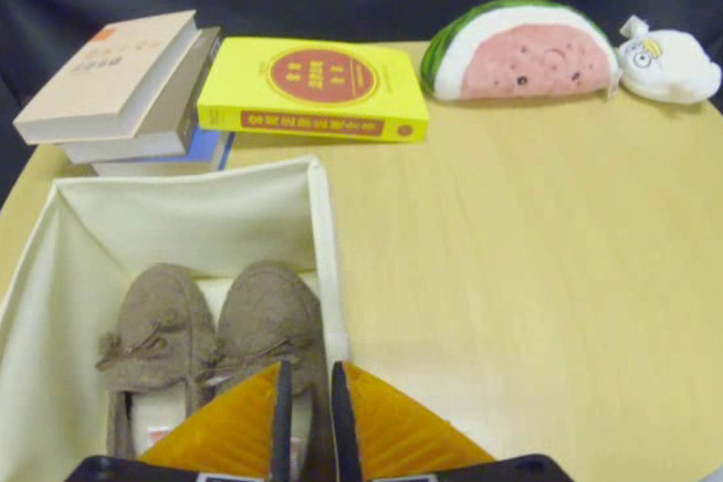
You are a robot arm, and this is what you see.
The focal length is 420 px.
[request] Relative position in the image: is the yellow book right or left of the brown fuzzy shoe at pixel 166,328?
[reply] right
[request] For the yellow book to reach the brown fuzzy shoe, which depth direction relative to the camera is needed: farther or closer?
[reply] closer
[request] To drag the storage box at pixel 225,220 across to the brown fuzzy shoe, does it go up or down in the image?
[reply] down
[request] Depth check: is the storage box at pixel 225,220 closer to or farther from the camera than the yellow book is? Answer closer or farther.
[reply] closer
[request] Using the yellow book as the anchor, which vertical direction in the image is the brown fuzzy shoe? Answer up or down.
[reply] down
